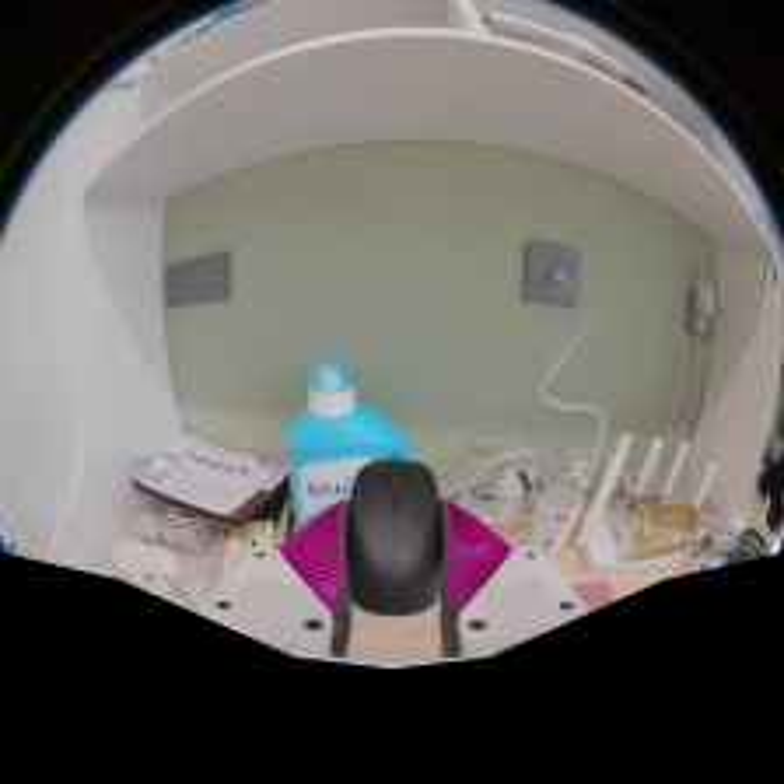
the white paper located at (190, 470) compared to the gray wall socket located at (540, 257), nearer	the gray wall socket
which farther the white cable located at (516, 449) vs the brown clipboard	the white cable
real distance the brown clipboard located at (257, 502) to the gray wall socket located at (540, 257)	54.6 centimeters
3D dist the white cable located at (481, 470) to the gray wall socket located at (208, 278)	54.8 centimeters
